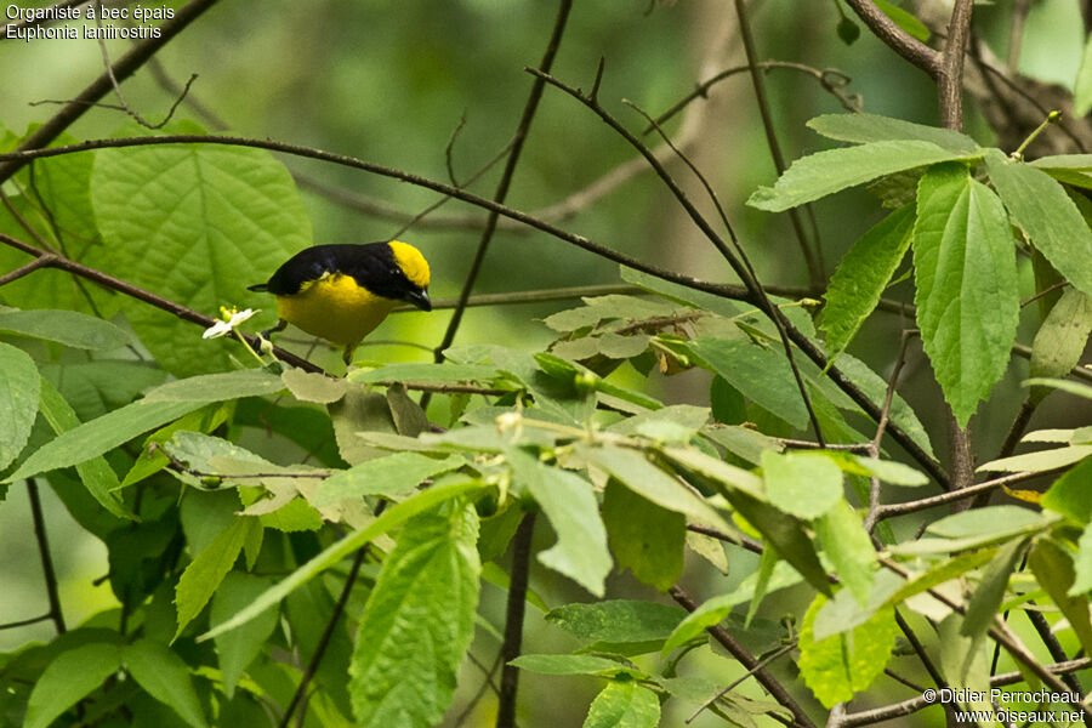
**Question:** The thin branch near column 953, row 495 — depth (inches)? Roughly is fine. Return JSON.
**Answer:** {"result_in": 32}

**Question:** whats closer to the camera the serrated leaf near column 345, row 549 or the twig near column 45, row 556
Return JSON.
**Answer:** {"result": "serrated leaf"}

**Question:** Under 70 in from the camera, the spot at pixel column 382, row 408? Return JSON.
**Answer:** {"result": true}

